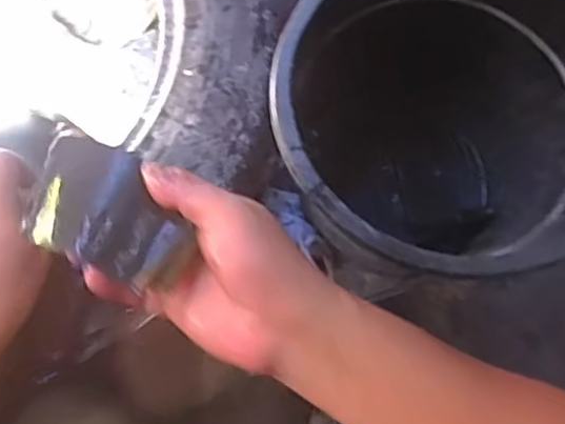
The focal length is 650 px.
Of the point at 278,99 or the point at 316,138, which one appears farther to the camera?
the point at 316,138

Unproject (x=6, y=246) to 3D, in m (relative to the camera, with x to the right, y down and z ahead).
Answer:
(-0.174, 0.022, 0.398)

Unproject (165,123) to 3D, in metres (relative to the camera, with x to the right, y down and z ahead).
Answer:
(-0.109, -0.082, 0.596)

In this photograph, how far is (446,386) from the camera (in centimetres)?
34.7

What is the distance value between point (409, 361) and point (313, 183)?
0.679 ft

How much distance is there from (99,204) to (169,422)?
211mm

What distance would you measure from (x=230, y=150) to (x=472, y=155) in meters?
0.367

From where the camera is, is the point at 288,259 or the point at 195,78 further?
the point at 195,78

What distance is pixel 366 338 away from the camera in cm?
34.6

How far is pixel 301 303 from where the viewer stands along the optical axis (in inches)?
13.64

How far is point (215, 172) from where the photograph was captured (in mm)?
581

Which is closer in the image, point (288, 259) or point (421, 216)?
point (288, 259)

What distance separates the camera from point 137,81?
756mm

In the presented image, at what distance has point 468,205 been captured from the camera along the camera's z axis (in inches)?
31.55

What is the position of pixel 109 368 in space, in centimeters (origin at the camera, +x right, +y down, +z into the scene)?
(-12.7, 11.5, 47.6)

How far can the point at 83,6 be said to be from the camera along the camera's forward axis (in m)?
0.796

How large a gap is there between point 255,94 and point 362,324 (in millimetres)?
316

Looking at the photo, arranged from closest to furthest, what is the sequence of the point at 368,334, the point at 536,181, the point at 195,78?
the point at 368,334 → the point at 195,78 → the point at 536,181

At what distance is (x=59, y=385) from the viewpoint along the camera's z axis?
0.452 metres

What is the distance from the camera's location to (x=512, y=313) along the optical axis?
58.92 inches

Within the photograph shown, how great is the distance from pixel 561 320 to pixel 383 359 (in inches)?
49.28

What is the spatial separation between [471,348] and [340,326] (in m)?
1.276

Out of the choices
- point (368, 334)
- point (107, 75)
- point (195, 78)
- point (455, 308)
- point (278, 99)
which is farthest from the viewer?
point (455, 308)
